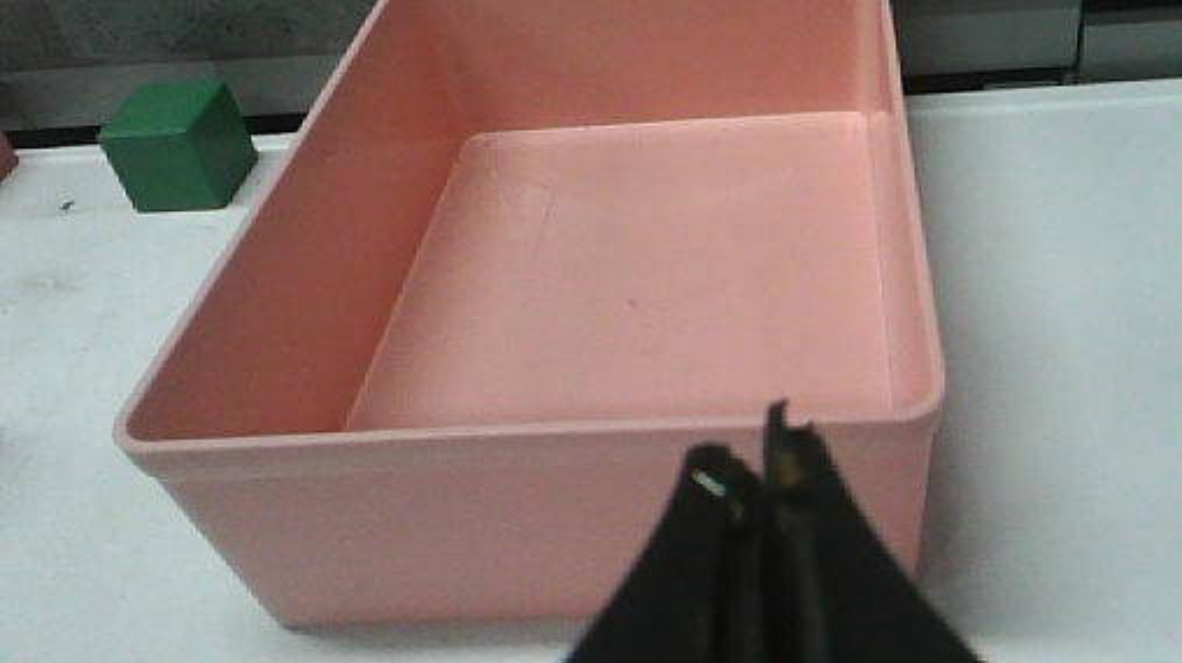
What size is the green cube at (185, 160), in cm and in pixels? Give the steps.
Real size ≈ 7.1 cm
Opposite edges: (149, 87), (210, 208)
Size in the image = √((210 - 149)² + (208 - 87)²) = 136 px
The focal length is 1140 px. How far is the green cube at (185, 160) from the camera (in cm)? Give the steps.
Distance from the camera = focal length · real size / size in the image = 1140 · 7.1 / 136 = 59.5 cm
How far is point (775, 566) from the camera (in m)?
0.09
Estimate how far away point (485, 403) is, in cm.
46.4
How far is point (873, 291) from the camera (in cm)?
49.6
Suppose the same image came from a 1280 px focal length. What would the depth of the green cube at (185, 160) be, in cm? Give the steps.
Distance from the camera = focal length · real size / size in the image = 1280 · 7.1 / 136 = 66.8 cm
